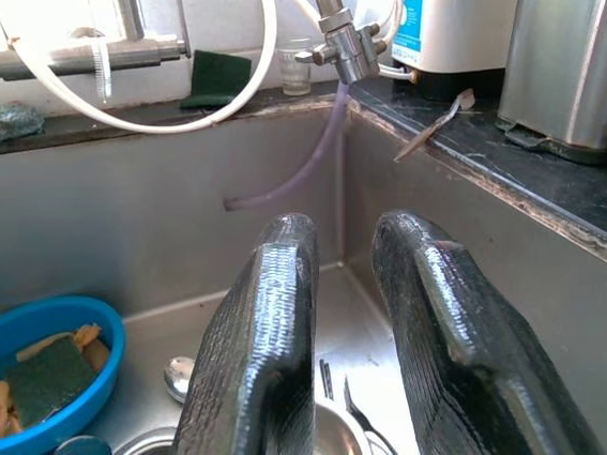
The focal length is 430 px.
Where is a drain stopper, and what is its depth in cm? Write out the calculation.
Position in the image: (181, 375)
Endpoints: (171, 396), (181, 357)
Apparent span = √((181 - 171)² + (396 - 357)²) = 40 px
Actual span ≈ 3.9 cm
Distance = focal length · actual span / apparent span = 430 · 3.9 / 40 = 41.9 cm
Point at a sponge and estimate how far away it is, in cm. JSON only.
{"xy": [44, 377], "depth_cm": 40.8}
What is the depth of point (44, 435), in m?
0.34
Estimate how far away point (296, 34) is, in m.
0.48
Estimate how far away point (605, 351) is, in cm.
22.7
